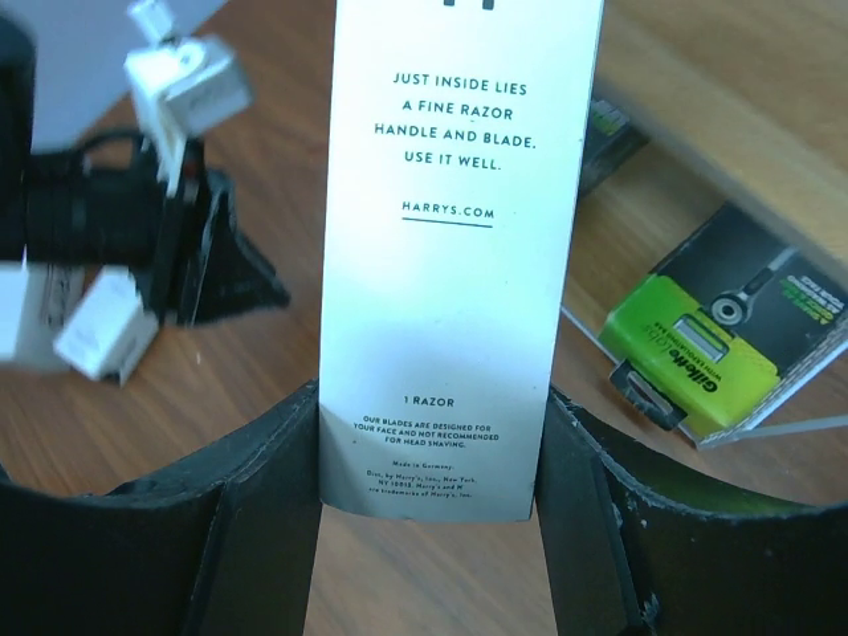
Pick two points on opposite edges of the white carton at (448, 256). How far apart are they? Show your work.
Physical span ≈ 5.3 cm
Endpoints: (326, 250), (564, 263)
Span in the image = √((564 − 326)² + (263 − 250)²) = 238 px
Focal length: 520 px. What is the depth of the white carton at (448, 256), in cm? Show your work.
Depth = focal length × physical span / span in the image = 520 × 5.3 / 238 = 11.6 cm
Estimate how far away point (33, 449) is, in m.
0.462
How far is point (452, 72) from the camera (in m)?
0.109
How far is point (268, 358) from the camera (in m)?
0.447
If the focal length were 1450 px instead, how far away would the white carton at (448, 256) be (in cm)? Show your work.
Depth = focal length × physical span / span in the image = 1450 × 5.3 / 238 = 32.3 cm
